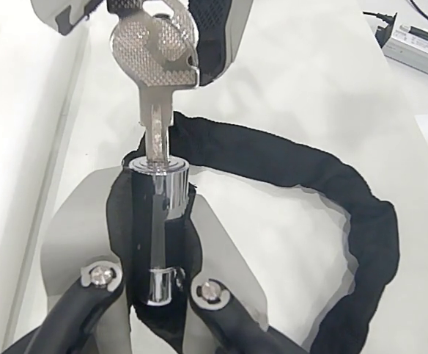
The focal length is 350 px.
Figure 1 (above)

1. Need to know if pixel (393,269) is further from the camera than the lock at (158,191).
yes
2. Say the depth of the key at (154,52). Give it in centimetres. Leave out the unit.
10.2
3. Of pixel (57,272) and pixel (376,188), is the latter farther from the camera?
yes
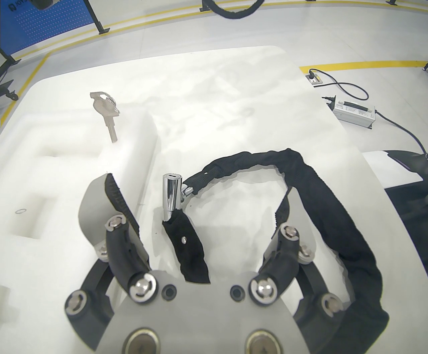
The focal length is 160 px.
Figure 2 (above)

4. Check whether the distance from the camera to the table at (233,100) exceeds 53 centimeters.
no
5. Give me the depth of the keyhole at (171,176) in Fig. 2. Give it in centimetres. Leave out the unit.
15.7
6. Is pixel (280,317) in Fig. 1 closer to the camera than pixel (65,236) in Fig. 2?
no
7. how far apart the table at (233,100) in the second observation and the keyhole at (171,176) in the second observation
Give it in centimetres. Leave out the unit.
19.1
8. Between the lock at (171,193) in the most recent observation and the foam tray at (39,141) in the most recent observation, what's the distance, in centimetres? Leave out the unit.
21.1
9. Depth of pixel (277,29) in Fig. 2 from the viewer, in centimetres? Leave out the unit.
158.8
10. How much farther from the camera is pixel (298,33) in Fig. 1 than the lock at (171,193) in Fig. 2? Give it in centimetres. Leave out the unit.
19.5
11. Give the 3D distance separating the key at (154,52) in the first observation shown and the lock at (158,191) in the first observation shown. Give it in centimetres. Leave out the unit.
4.2
